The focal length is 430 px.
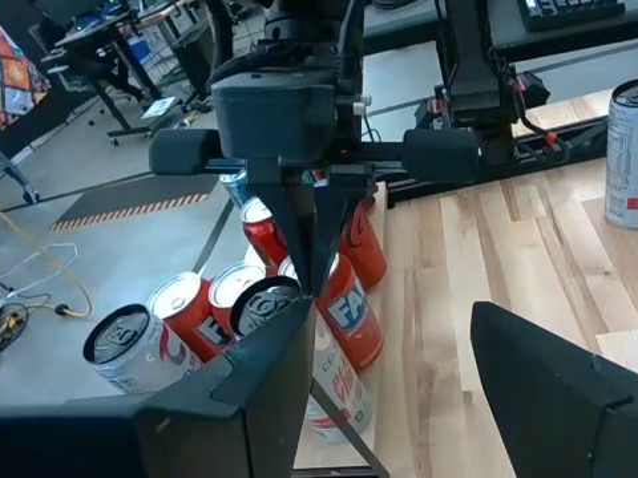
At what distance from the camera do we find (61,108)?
5431 mm

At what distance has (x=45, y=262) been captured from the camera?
118.65 inches

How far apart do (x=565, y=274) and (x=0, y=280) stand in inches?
139.36

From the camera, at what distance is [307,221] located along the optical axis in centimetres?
26.8

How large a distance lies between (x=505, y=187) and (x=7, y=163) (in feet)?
14.54

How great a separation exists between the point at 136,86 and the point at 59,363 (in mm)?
3253

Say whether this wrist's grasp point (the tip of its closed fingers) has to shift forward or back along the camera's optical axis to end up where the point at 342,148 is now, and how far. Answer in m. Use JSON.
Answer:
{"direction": "forward", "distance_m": 0.133}

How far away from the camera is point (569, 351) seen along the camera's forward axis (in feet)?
0.24

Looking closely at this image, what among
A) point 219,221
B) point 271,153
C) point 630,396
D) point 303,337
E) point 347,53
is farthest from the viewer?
point 219,221

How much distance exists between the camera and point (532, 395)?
0.238 ft

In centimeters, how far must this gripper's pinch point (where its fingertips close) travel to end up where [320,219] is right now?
14.8

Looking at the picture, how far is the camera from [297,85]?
0.18 m

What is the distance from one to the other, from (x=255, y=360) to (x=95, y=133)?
18.533ft

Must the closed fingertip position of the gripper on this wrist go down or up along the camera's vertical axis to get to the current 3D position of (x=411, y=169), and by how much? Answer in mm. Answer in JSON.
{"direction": "up", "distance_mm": 56}

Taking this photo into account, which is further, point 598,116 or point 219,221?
point 219,221

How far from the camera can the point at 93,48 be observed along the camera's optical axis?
3.88 m

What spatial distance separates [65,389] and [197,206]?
1.28 metres

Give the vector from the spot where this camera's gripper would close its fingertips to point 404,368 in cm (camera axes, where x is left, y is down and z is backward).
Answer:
(-7.1, 11.5, -33.5)

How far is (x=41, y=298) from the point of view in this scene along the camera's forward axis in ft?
8.72

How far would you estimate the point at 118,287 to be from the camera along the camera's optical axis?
2452mm

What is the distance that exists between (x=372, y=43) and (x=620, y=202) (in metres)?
0.66

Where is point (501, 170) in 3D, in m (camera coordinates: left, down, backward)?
(-0.264, -0.099, -0.601)

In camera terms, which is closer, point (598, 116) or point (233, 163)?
point (233, 163)

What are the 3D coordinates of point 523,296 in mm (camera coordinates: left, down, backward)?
(-222, 63, -450)

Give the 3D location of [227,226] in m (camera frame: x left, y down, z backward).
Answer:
(0.510, -0.072, -2.502)

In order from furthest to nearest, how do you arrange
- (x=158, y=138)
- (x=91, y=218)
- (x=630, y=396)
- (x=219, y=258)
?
(x=91, y=218) → (x=219, y=258) → (x=158, y=138) → (x=630, y=396)

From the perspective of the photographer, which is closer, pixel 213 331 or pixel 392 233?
pixel 213 331
